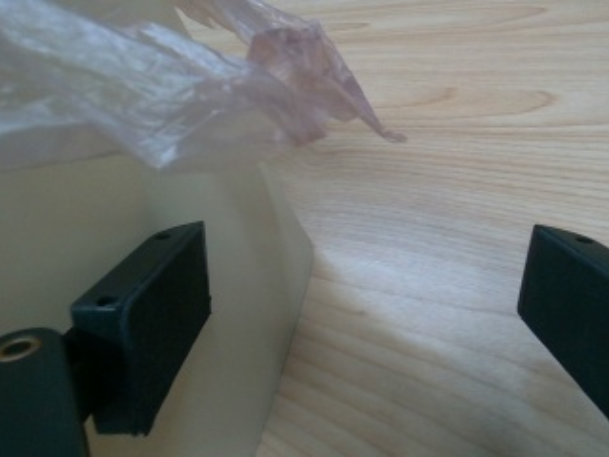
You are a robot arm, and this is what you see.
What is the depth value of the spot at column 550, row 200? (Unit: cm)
13.8
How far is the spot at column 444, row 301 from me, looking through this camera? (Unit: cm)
13.3
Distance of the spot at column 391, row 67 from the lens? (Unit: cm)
21.8
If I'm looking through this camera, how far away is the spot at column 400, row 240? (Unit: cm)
15.3
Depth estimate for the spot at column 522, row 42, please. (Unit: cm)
18.9
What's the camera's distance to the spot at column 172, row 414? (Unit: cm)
9.0
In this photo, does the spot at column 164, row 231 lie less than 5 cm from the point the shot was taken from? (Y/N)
N
